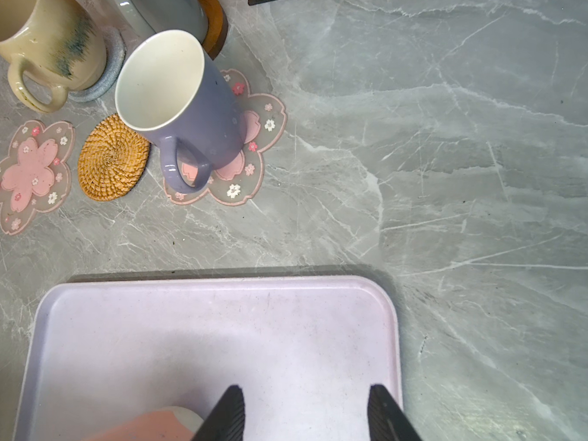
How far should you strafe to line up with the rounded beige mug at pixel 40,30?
Left: 28.2 cm.
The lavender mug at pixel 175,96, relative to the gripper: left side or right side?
Left.
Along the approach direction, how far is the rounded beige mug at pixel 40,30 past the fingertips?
About 29.7 cm.
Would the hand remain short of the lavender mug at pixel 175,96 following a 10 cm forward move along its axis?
Yes.
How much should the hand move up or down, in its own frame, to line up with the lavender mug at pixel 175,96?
Up: 7.4 cm.
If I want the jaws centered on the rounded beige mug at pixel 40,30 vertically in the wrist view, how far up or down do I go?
Up: 13.2 cm.
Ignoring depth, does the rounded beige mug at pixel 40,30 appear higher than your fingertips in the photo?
Yes.
